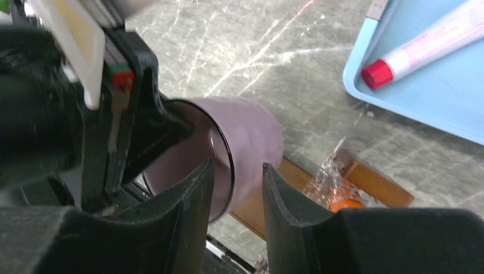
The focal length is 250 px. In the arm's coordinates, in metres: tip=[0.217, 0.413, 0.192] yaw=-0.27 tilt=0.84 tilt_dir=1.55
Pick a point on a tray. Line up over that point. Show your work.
Tray: at (436, 96)
Going straight down, the gripper lands at: (236, 166)
Gap right in the image ≈ 0.173 m
Gap up in the image ≈ 0.053 m
Image right, in the arm's axes = (cos(yaw), sin(yaw)) = (cos(-0.27), sin(-0.27)) = (0.964, -0.267)
Image up, in the arm's axes = (-sin(yaw), cos(yaw)) = (0.267, 0.964)
Move = gap right × image right + gap up × image up = 0.173 × (0.964, -0.267) + 0.053 × (0.267, 0.964) = (0.181, 0.005) m
Goal = tip + move = (0.217, 0.413) + (0.181, 0.005) = (0.398, 0.418) m
Distance to move = √(0.181² + 0.005²) = 0.181 m
Already lined up (within 0.02 m)? 0.181 ≥ 0.02, so no
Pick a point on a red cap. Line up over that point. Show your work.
Red cap: at (377, 74)
Going straight down, the gripper lands at: (236, 166)
Gap right in the image ≈ 0.107 m
Gap up in the image ≈ 0.075 m
Image right, in the arm's axes = (cos(yaw), sin(yaw)) = (cos(-0.27), sin(-0.27)) = (0.964, -0.267)
Image up, in the arm's axes = (-sin(yaw), cos(yaw)) = (0.267, 0.964)
Move = gap right × image right + gap up × image up = 0.107 × (0.964, -0.267) + 0.075 × (0.267, 0.964) = (0.123, 0.044) m
Goal = tip + move = (0.217, 0.413) + (0.123, 0.044) = (0.340, 0.457) m
Distance to move = √(0.123² + 0.044²) = 0.131 m
Already lined up (within 0.02 m)? 0.131 ≥ 0.02, so no
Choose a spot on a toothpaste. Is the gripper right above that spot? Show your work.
Toothpaste: at (458, 29)
Going straight down, the gripper lands at: (236, 166)
Gap right in the image ≈ 0.181 m
Gap up in the image ≈ 0.118 m
Image right, in the arm's axes = (cos(yaw), sin(yaw)) = (cos(-0.27), sin(-0.27)) = (0.964, -0.267)
Image up, in the arm's axes = (-sin(yaw), cos(yaw)) = (0.267, 0.964)
Move = gap right × image right + gap up × image up = 0.181 × (0.964, -0.267) + 0.118 × (0.267, 0.964) = (0.206, 0.065) m
Goal = tip + move = (0.217, 0.413) + (0.206, 0.065) = (0.423, 0.478) m
Distance to move = √(0.206² + 0.065²) = 0.216 m
Lined up (within 0.02 m)? 0.216 ≥ 0.02, so no
